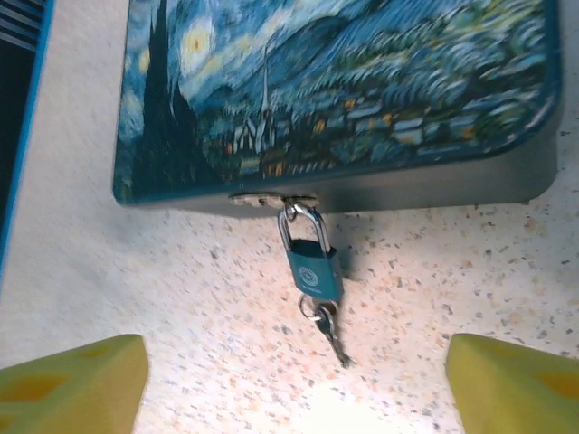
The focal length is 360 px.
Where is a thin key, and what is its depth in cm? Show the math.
Pixel: (324, 325)
Edge pixels: (317, 307), (347, 367)
Size in pixels = √((347 − 317)² + (367 − 307)²) = 67 px
Physical size ≈ 3.0 cm
Depth = focal length × physical size ÷ size in pixels = 360 × 3.0 ÷ 67 = 16.1 cm
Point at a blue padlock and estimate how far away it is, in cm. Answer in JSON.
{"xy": [314, 262], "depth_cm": 14.9}
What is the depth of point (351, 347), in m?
0.164
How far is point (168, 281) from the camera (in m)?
0.258
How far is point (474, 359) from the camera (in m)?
0.080
